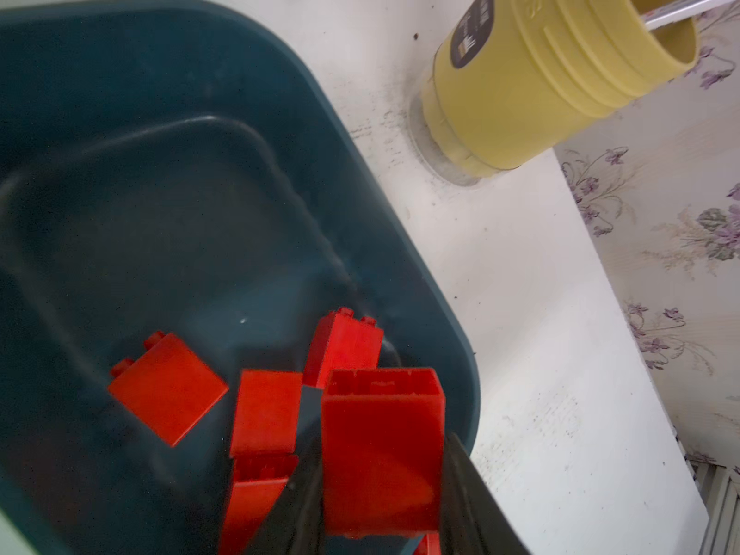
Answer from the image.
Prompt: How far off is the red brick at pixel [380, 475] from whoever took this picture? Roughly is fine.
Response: It's 82 mm away.

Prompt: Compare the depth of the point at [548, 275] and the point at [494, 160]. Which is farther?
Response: It's the point at [548, 275].

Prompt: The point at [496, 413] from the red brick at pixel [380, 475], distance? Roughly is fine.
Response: They're about 210 mm apart.

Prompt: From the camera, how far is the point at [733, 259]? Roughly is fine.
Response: Its depth is about 337 mm.

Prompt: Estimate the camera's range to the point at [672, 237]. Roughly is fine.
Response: Approximately 372 mm.

